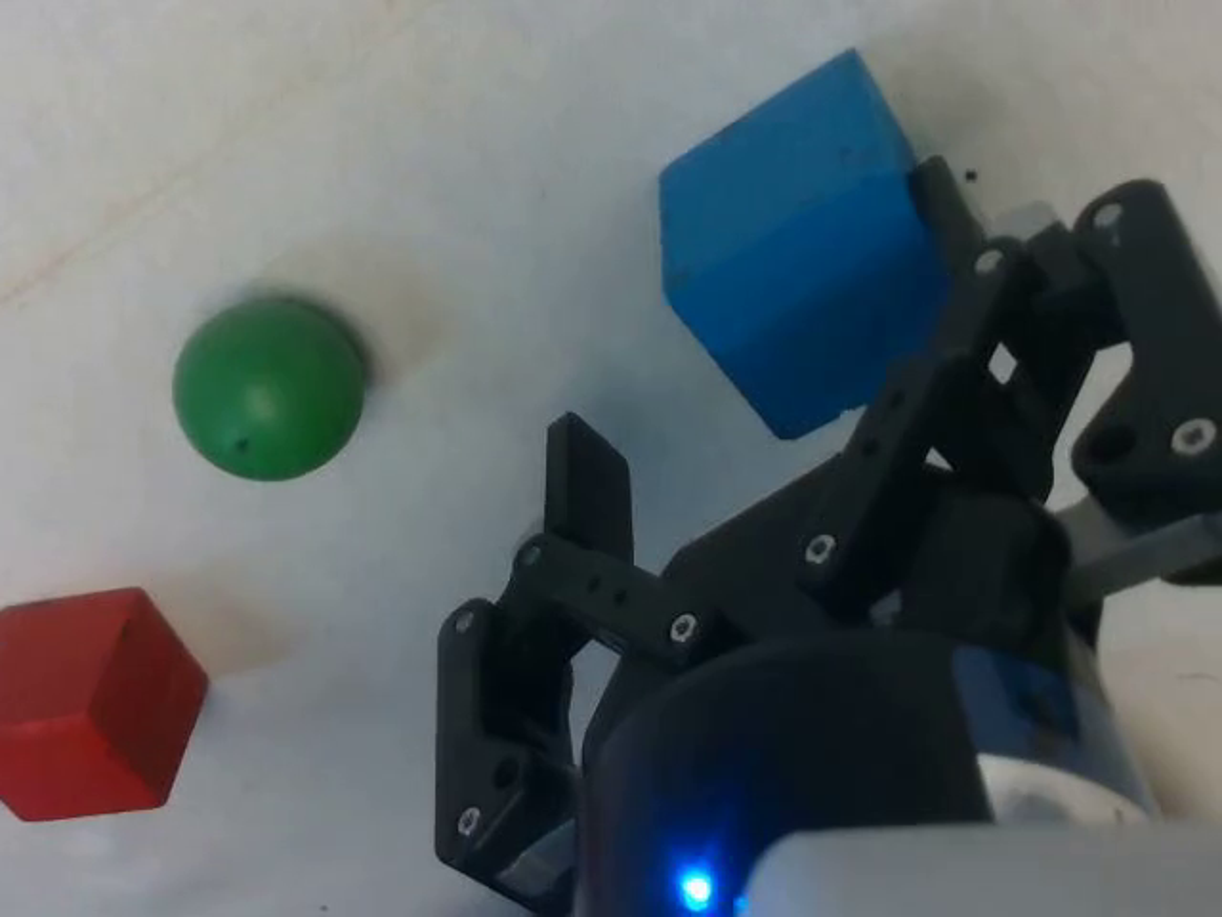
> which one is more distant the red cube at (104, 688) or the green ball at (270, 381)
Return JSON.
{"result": "red cube"}
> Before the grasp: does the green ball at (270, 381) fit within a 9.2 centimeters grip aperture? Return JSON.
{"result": true}
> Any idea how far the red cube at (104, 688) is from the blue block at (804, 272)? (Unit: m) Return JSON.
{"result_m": 0.241}
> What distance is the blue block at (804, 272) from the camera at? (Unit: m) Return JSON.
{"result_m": 0.212}
